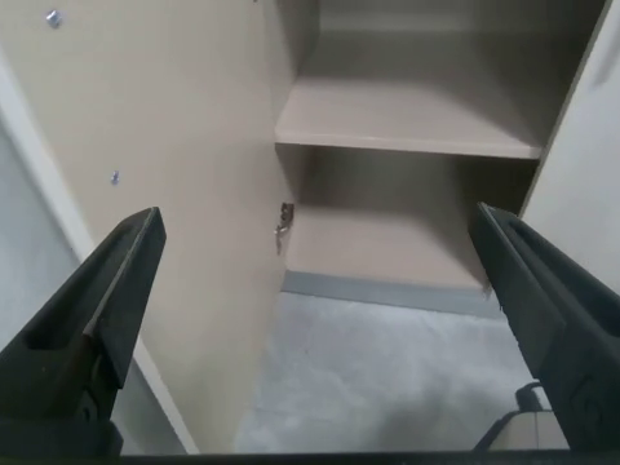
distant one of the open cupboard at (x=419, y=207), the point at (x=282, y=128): the open cupboard at (x=419, y=207)
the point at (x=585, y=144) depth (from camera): 56.7 cm
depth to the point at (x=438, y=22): 92.2 cm
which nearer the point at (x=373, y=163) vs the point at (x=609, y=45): the point at (x=609, y=45)
